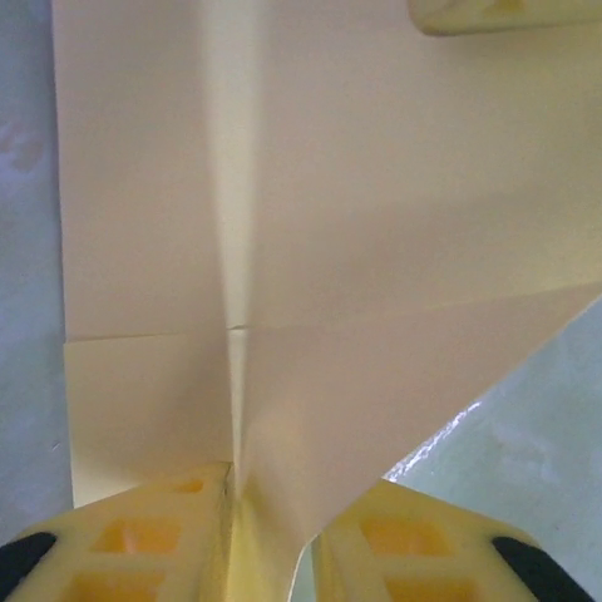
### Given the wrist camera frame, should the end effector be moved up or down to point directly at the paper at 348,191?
Up

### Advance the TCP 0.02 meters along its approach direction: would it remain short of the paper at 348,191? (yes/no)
Yes

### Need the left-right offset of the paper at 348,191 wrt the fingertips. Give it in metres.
0.016 meters to the right

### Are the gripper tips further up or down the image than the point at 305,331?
Down

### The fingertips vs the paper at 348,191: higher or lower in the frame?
Lower

